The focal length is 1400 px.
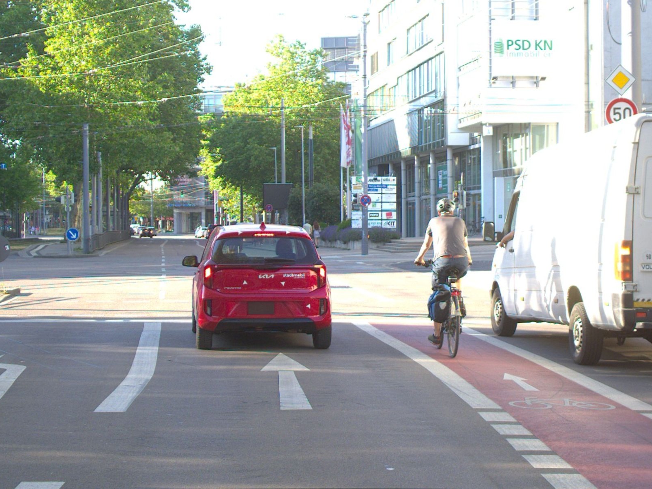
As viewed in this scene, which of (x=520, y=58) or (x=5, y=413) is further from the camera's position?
(x=520, y=58)

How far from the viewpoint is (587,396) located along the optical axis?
12.5m

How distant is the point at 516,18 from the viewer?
7789cm

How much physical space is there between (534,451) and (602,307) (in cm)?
547

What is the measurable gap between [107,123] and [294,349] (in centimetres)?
5900

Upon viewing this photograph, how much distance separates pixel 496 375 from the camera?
14.2 meters

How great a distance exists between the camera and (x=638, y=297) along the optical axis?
44.8 feet

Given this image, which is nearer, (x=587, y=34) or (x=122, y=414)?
(x=122, y=414)

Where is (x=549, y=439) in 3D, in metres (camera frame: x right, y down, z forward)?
(1.60, 1.39, 10.03)

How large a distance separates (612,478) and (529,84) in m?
70.9

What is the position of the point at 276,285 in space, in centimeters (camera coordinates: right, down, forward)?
(-57, 47, 1622)

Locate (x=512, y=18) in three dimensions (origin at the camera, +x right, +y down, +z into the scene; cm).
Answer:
(1038, -1255, 7790)

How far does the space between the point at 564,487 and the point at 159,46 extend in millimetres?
71371

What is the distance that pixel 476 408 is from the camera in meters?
11.6

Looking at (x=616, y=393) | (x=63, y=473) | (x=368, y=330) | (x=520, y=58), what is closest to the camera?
(x=63, y=473)

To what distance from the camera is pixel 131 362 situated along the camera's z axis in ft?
49.9

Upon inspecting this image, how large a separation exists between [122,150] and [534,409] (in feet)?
215

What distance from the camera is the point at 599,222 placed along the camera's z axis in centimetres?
1481

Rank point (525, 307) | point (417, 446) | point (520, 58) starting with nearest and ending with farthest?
point (417, 446)
point (525, 307)
point (520, 58)

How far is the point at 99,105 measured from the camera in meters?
75.9

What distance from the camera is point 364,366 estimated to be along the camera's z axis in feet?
49.1

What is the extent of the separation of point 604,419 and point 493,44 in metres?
67.8

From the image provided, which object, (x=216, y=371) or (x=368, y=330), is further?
(x=368, y=330)
